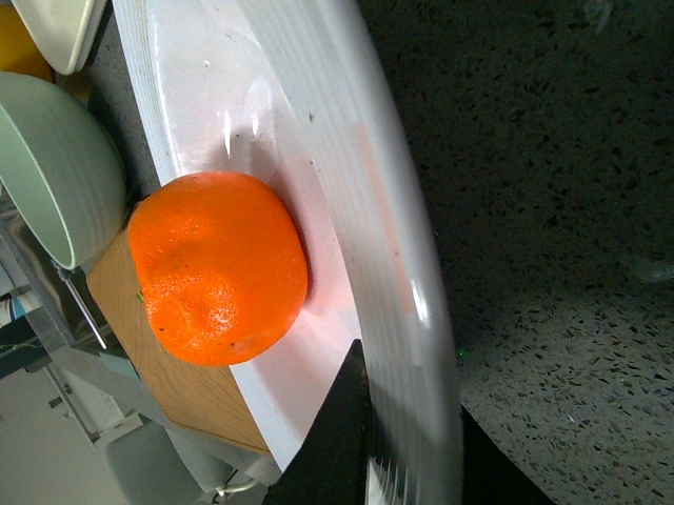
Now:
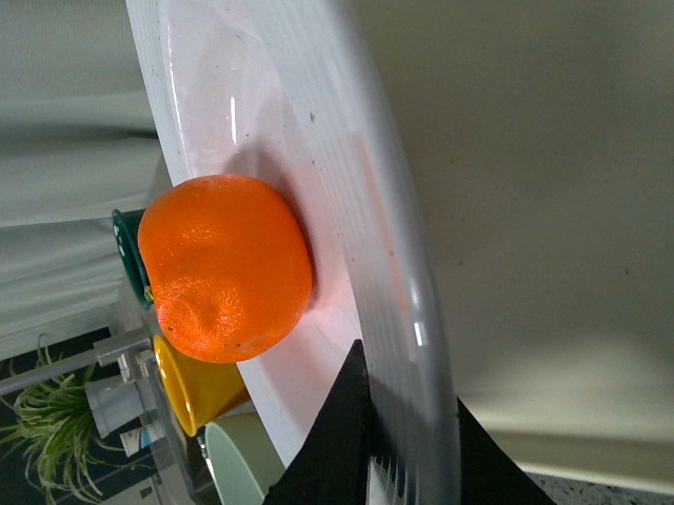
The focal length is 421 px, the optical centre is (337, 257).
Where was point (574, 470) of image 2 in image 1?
out of view
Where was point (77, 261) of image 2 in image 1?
out of view
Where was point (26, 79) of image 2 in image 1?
out of view
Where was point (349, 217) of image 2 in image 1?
moved
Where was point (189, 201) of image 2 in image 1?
moved
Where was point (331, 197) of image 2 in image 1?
moved
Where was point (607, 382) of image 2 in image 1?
out of view
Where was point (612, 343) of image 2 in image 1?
out of view
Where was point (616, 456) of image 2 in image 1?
out of view
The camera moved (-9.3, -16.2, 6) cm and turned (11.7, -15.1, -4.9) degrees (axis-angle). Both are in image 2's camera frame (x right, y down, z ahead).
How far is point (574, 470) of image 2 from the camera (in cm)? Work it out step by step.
Match in image 1: out of view, so can't triangulate
Depth ≈ 11.8 cm
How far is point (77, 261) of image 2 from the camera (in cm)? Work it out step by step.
Match in image 1: out of view, so can't triangulate
Depth ≈ 69.8 cm
